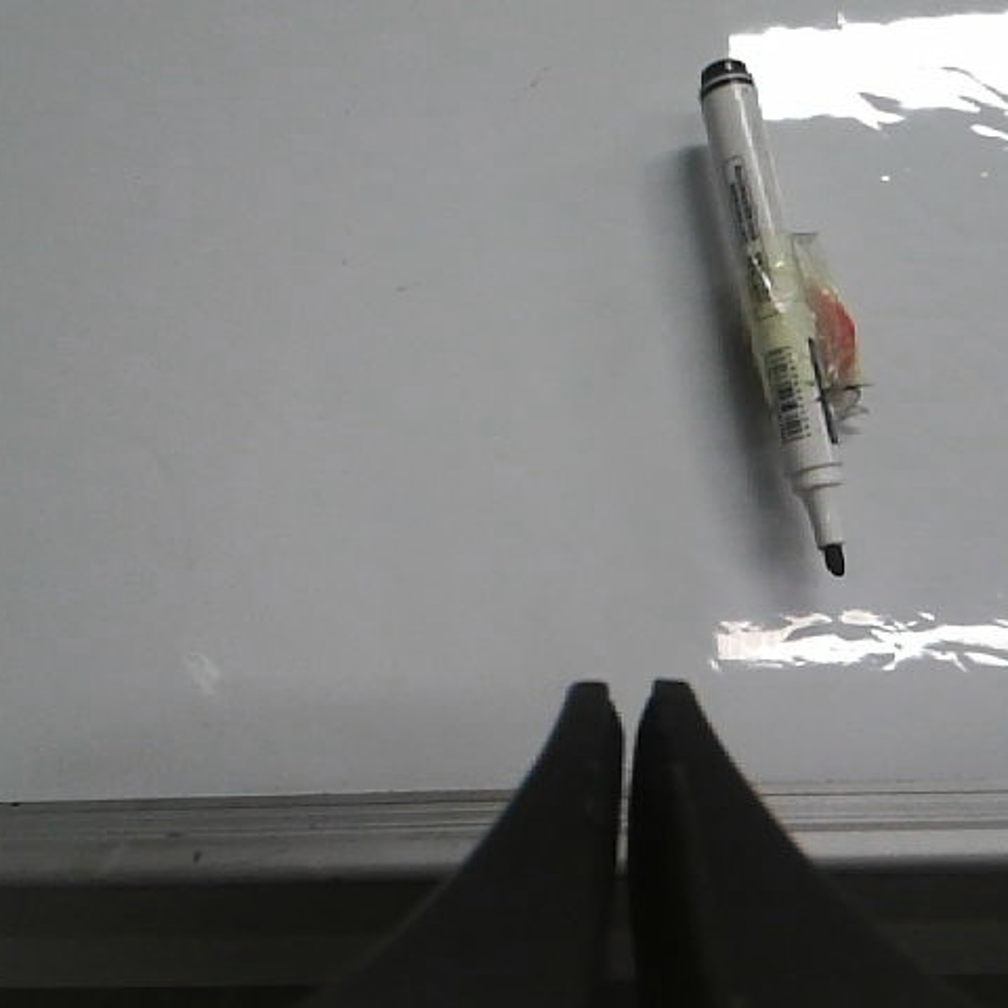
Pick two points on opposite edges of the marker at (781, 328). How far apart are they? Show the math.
True size ≈ 13.6 cm
Opposite edges: (724, 59), (834, 572)
Size in pixels = √((834 − 724)² + (572 − 59)²) = 525 px
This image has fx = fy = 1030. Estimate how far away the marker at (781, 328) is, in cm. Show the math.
Distance = focal length × true size ÷ size in pixels = 1030 × 13.6 ÷ 525 = 26.7 cm
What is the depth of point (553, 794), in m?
0.087
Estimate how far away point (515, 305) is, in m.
0.294
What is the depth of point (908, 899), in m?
0.254
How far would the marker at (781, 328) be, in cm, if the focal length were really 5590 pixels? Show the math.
Distance = focal length × true size ÷ size in pixels = 5590 × 13.6 ÷ 525 = 144.8 cm
